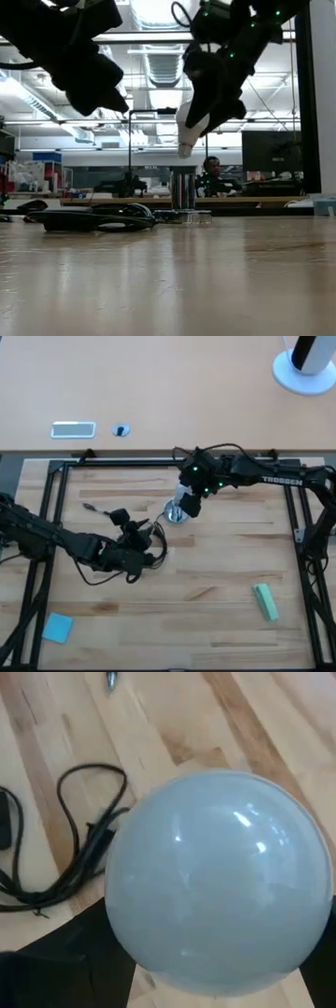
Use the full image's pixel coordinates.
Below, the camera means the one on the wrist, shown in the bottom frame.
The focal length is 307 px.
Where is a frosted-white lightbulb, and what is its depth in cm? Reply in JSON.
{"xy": [218, 887], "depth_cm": 7.1}
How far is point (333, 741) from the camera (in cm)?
27.7
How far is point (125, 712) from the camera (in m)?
0.309
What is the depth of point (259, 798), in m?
0.078
